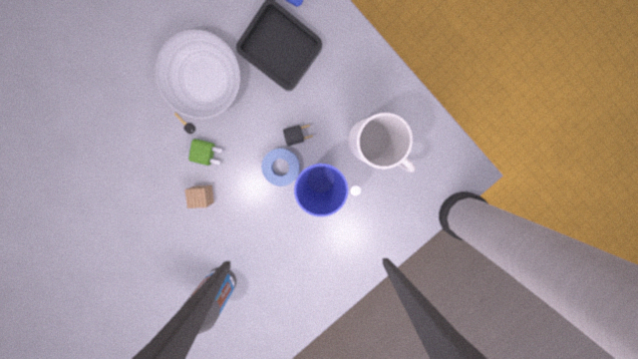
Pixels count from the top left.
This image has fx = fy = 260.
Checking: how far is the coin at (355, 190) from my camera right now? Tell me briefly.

Close to 48.6 centimeters.

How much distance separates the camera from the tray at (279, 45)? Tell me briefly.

Roughly 44.4 centimeters.

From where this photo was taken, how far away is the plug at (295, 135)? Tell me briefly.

Roughly 44.8 centimeters.

